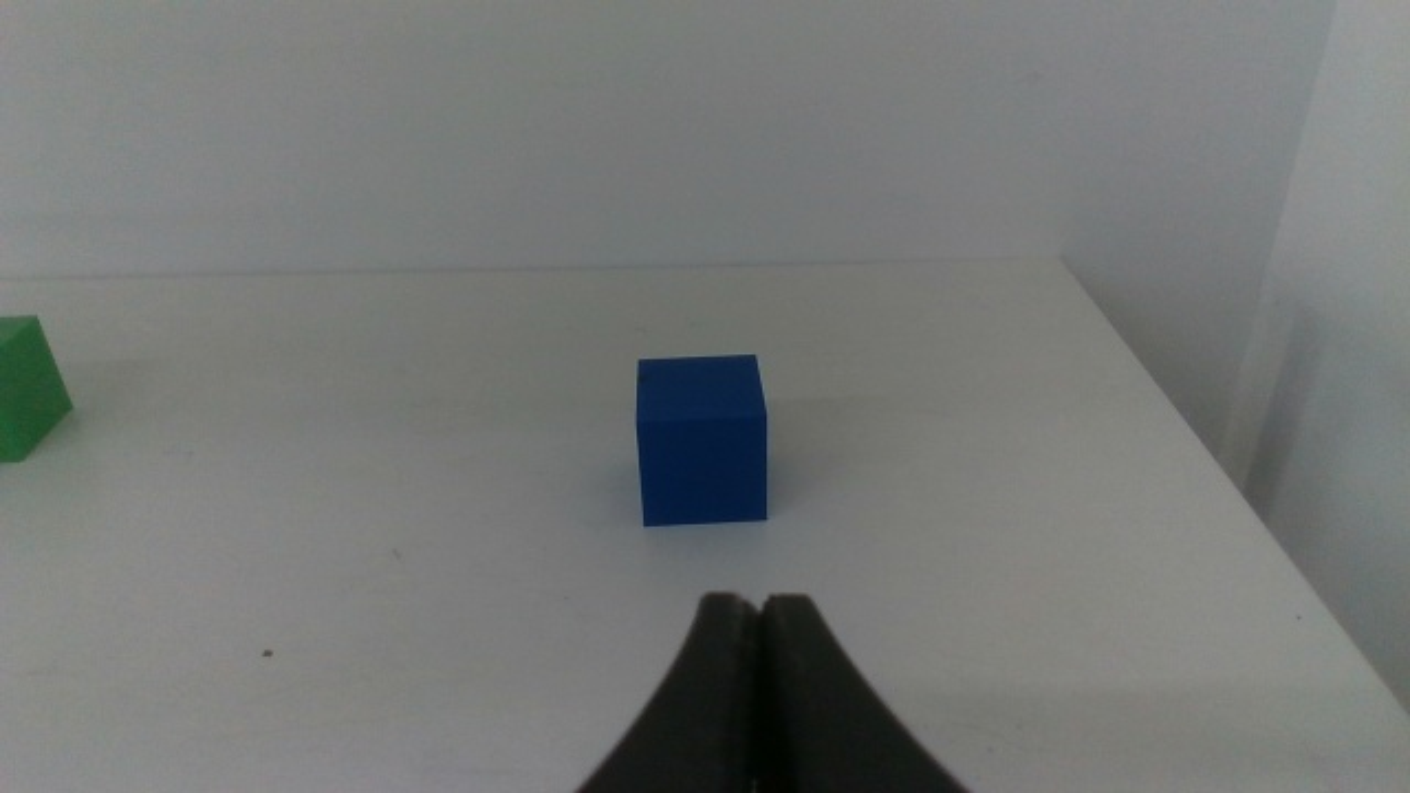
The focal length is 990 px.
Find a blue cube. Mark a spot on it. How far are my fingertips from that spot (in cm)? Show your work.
Where the fingertips would meet: pixel (751, 670), depth ≈ 11.9 cm
Blue cube: pixel (701, 437), depth ≈ 38.2 cm
Ahead = object depth - fingertip depth = 38.2 - 11.9 = 26.3 cm
Right of the fingertips ≈ -0.3 cm
Down from the fingertips ≈ -1.8 cm
Distance = sqrt(ahead^2 + right^2 + down^2) = sqrt(26.3^2 + (-0.3)^2 + (-1.8)^2) = 26.4 cm
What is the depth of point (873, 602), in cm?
36.1
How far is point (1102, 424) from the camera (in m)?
0.46
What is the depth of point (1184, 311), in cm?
67.1
